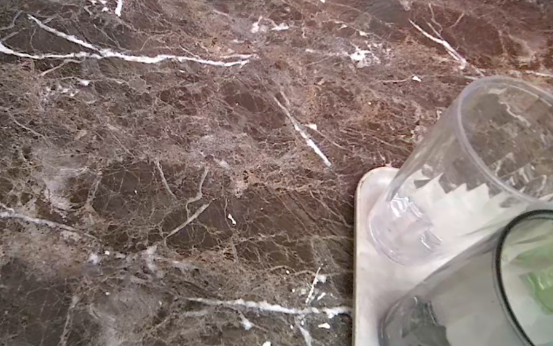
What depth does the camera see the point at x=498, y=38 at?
54.9 cm.
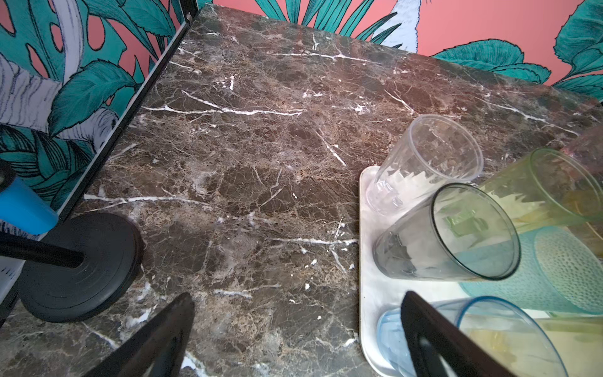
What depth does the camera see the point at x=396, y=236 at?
24.7 cm.
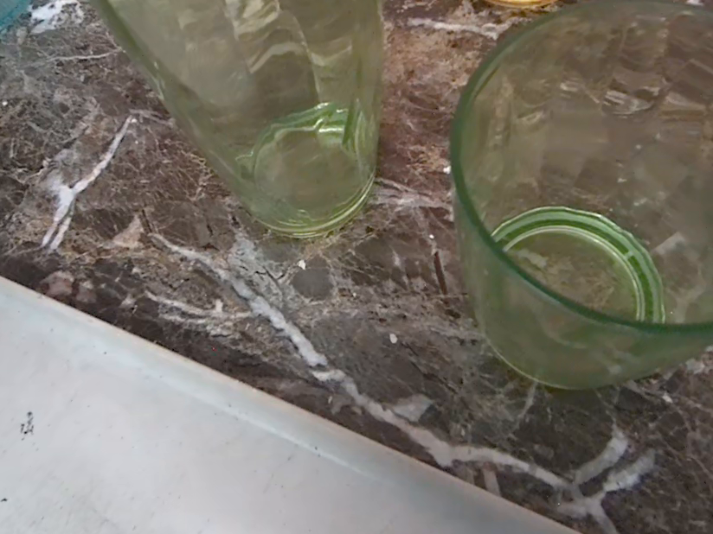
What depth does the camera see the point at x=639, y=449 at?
19.7 cm.
